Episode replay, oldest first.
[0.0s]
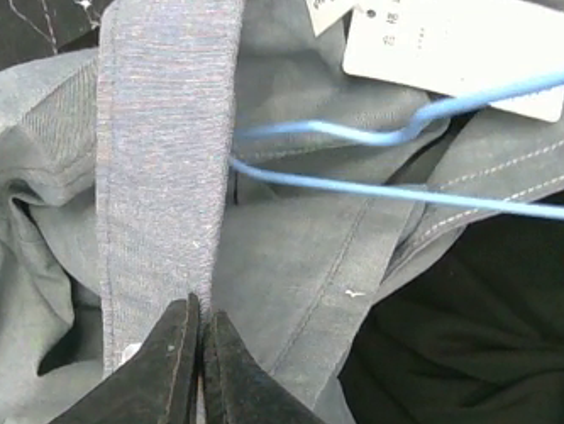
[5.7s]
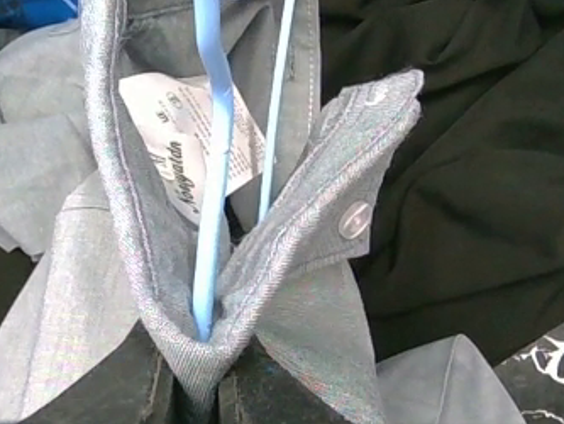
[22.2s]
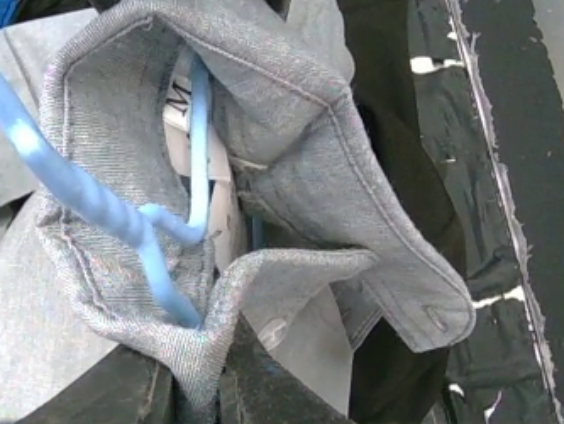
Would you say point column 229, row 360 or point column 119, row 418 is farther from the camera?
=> Farther: point column 229, row 360
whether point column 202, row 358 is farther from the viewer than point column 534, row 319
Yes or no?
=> no
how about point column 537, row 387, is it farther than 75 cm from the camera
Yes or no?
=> no
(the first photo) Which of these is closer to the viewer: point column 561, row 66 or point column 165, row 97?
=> Point column 165, row 97 sits closer.
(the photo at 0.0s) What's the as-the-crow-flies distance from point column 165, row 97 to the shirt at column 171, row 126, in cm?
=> Estimated: 0.7 cm.
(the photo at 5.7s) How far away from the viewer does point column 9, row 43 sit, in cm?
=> Somewhere near 45.2 cm.
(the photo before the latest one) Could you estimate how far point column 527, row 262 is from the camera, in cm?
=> Close to 38.0 cm.
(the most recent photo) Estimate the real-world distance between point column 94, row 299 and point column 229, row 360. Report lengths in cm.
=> Somewhere around 2.4 cm.
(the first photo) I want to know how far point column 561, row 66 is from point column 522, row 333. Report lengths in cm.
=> They're about 13.6 cm apart.
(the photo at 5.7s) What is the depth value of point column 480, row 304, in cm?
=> Around 39.6 cm.
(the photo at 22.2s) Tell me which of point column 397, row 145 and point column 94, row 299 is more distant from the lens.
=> Point column 397, row 145 is farther.
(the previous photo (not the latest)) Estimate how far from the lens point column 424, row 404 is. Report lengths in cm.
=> Roughly 36.4 cm.
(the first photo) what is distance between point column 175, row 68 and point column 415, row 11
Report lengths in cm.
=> Just about 14.6 cm.
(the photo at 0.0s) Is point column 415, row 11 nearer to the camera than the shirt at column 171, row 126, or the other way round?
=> I'd say the shirt at column 171, row 126.
